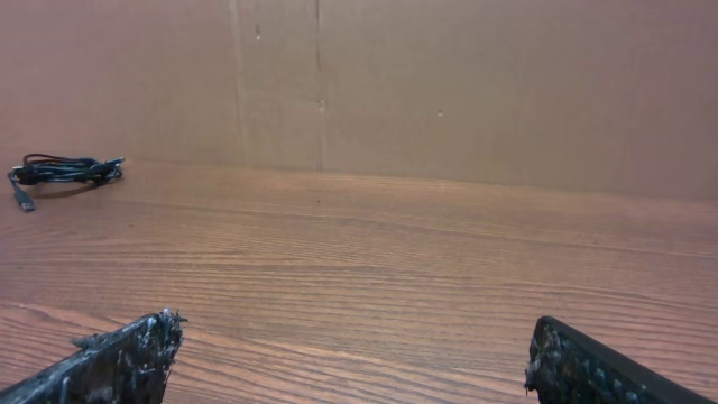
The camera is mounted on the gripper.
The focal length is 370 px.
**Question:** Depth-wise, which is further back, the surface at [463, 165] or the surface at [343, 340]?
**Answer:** surface at [463, 165]

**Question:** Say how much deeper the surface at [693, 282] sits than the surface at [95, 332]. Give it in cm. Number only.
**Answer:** 5.7

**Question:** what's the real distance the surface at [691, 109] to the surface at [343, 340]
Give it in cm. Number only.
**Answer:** 56.5

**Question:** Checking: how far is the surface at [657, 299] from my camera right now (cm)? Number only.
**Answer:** 35.4

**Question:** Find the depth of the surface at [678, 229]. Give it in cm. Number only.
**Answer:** 46.8

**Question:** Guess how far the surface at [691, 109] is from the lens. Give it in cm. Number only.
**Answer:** 49.8

